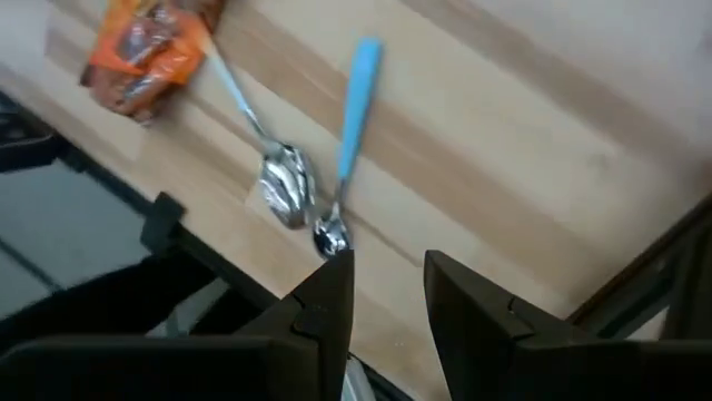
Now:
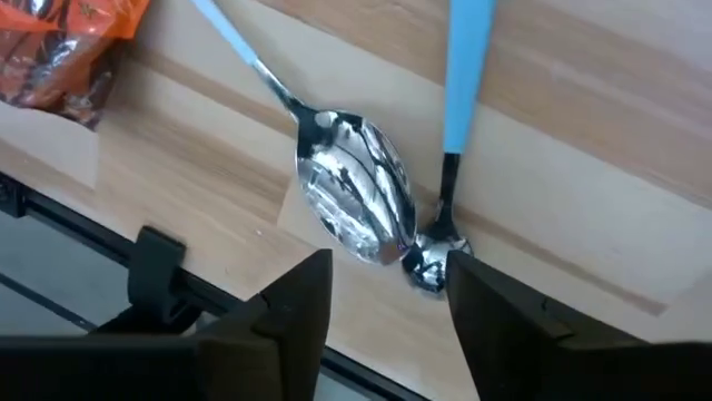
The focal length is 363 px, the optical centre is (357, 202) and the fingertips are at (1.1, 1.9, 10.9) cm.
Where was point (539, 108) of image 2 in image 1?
[387, 162]
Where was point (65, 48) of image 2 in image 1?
[143, 84]
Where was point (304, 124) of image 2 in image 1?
[266, 147]
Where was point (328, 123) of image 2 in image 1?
[279, 149]
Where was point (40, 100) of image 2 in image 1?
[124, 109]
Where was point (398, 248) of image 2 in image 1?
[302, 221]
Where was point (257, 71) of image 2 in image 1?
[247, 114]
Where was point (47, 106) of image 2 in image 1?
[127, 113]
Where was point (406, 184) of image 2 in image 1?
[311, 186]
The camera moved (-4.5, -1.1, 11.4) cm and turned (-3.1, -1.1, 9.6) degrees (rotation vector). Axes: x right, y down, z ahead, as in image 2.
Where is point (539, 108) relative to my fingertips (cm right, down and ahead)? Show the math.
In image 1: (387, 162)
Lens distortion: small
Without the rotation = (387, 162) rotated by (3.1, 1.1, -9.6) degrees = (385, 137)
Disparity in x = 385 - 539 = -154 px
Pixels from centre = 385 - 357 = 28 px
Depth = (focal length * move right - pixels from centre * move ahead) / disparity = (363 * (-4.5) - 28 * 11.4) / (-154) = (-1633.5 - 319.2) / (-154) = -1952.7 / (-154) = 12.7 cm
Right of the camera = (x - centre x) * depth / focal length = (539 - 357) * 12.7 / 363 = 6.4 cm
Down from the camera = (y - centre y) * depth / focal length = (108 - 202) * 12.7 / 363 = -3.3 cm
From the fingertips = (right, down, depth) - fingertips = (6.4, -3.3, 12.7) - (1.1, 1.9, 10.9) = (5.3, -5.2, 1.8) cm
Between the fingers? no
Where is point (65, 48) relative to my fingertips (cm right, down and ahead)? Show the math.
In image 1: (143, 84)
Lens distortion: small
Without the rotation = (143, 84) rotated by (3.1, 1.1, -9.6) degrees = (131, 101)
Disparity in x = 131 - 65 = 66 px
Pixels from centre = 131 - 357 = -226 px
Depth = (focal length * move right - pixels from centre * move ahead) / disparity = (363 * (-4.5) - (-226) * 11.4) / 66 = (-1633.5 - (-2576.4)) / 66 = 942.9 / 66 = 14.3 cm
Right of the camera ≈ -11.7 cm
Down from the camera ≈ -6.2 cm
From the fingertips = (right, down, depth) - fingertips = (-11.7, -6.2, 14.3) - (1.1, 1.9, 10.9) = (-12.8, -8.1, 3.4) cm
Between the fingers? no
